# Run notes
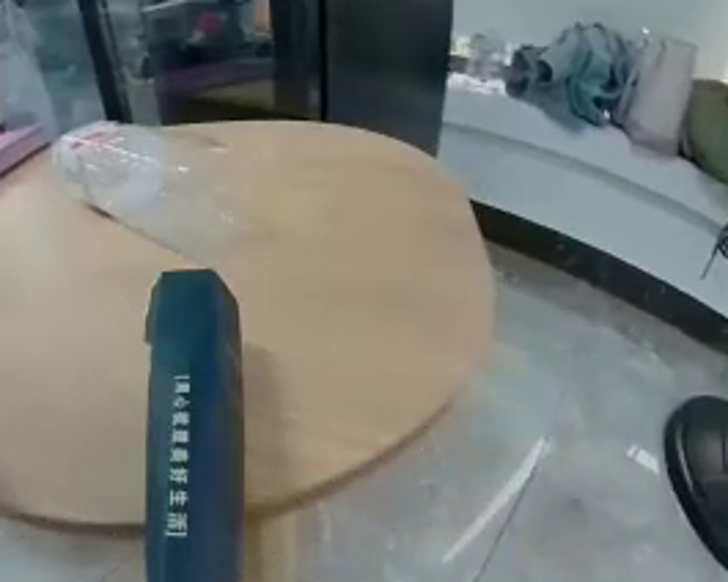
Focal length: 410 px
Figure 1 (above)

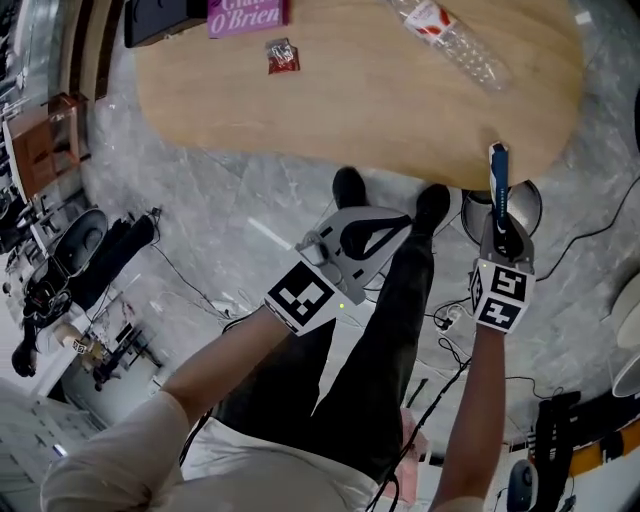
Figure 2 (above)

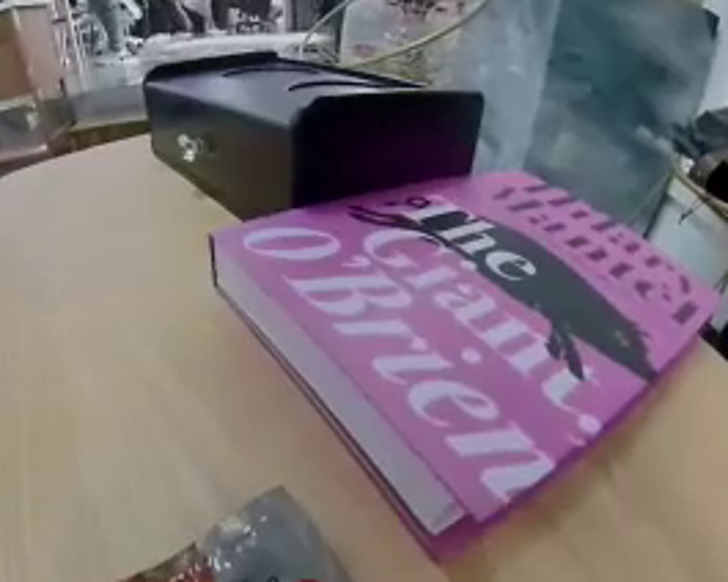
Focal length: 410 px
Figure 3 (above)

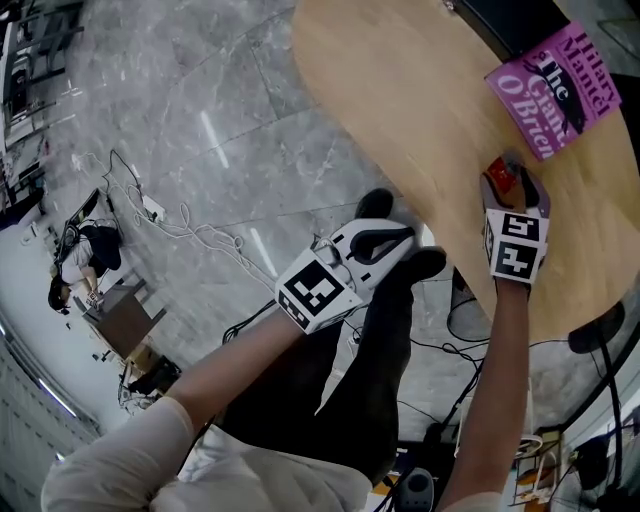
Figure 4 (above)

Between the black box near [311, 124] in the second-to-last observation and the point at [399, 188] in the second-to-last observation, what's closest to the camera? the black box near [311, 124] in the second-to-last observation
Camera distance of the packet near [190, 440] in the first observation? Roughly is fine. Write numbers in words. ninety-six millimetres
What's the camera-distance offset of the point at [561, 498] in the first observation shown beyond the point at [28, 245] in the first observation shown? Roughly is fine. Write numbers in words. three hundred ninety millimetres
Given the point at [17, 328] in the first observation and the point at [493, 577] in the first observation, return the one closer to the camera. the point at [17, 328] in the first observation
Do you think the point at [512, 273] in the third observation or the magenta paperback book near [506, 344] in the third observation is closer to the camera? the magenta paperback book near [506, 344] in the third observation
